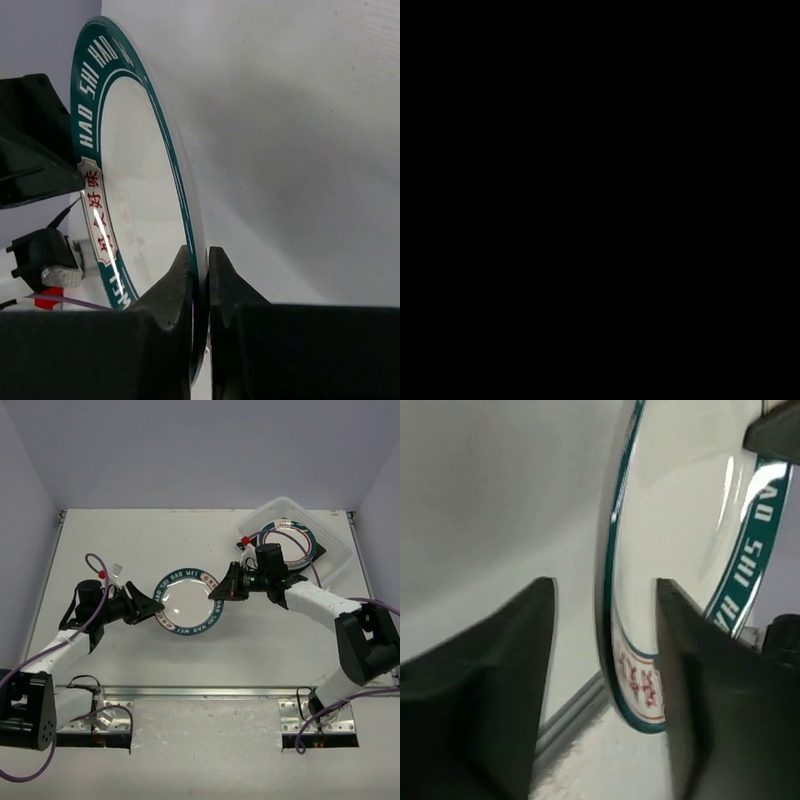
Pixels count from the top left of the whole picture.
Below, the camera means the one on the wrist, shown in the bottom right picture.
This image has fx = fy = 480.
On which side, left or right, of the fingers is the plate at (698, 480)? right
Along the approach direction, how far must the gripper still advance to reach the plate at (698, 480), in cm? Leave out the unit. 7.1
